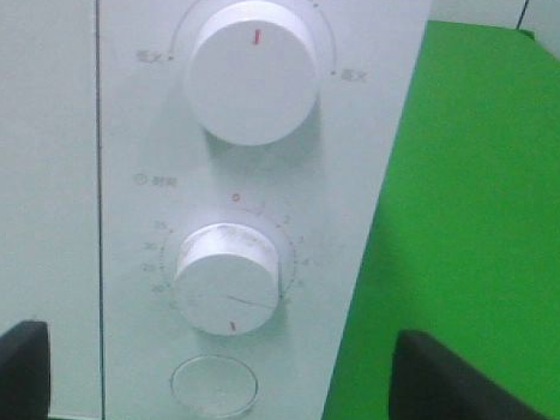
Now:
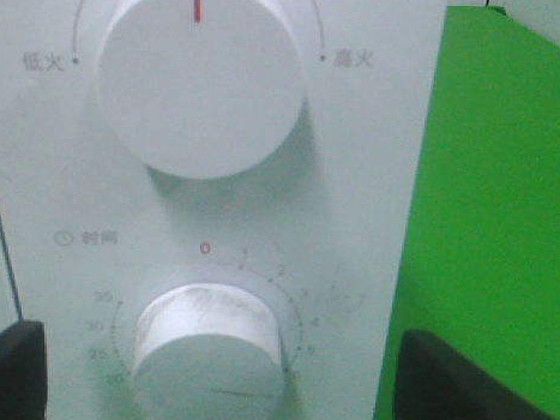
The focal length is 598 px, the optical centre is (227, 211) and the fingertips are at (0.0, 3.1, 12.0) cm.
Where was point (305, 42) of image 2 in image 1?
[322, 63]
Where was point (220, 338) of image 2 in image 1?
[239, 259]
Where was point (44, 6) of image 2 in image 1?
[157, 21]
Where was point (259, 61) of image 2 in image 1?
[290, 73]
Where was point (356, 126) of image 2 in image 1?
[350, 122]
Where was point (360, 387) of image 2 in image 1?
[333, 316]
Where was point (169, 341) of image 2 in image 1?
[204, 257]
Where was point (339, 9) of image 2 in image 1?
[348, 43]
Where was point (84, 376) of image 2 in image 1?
[136, 284]
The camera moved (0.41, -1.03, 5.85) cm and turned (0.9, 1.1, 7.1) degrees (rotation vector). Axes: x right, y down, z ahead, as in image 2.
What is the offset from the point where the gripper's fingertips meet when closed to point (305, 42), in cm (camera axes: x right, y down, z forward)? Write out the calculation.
In image 1: (322, 63)
Lens distortion: small
Without the rotation = (322, 63) rotated by (-0.9, -1.1, -7.1) degrees = (292, 63)
Shift in y = 63 - 42 = 21 px
Pixels from centre = 63 - 211 = -148 px
Depth = (focal length * move down - pixels from centre * move ahead) / shift = (598 * (-1.03) - (-148) * 5.85) / 21 = (-615.94 - (-865.8)) / 21 = 249.86 / 21 = 11.9 cm
Right of the camera = (x - centre x) * depth / focal length = (305 - 227) * 11.9 / 598 = 1.6 cm
Down from the camera = (y - centre y) * depth / focal length = (42 - 211) * 11.9 / 598 = -3.4 cm
From the fingertips = (right, down, depth) - fingertips = (1.6, -3.4, 11.9) - (0.0, 3.1, 12.0) = (1.6, -6.5, -0.1) cm
Between the fingers? no
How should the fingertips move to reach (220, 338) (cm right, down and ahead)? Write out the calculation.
In image 1: (239, 259)
Lens distortion: small
Without the rotation = (239, 259) rotated by (-0.9, -1.1, -7.1) degrees = (234, 267)
Shift in y = 267 - 338 = -71 px
Pixels from centre = 267 - 211 = 56 px
Depth = (focal length * move down - pixels from centre * move ahead) / shift = (598 * (-1.03) - 56 * 5.85) / (-71) = (-615.94 - 327.6) / (-71) = -943.54 / (-71) = 13.3 cm
Right of the camera = (x - centre x) * depth / focal length = (220 - 227) * 13.3 / 598 = -0.2 cm
Down from the camera = (y - centre y) * depth / focal length = (338 - 211) * 13.3 / 598 = 2.8 cm
From the fingertips = (right, down, depth) - fingertips = (-0.2, 2.8, 13.3) - (0.0, 3.1, 12.0) = (-0.2, -0.3, 1.3) cm
Between the fingers? maybe
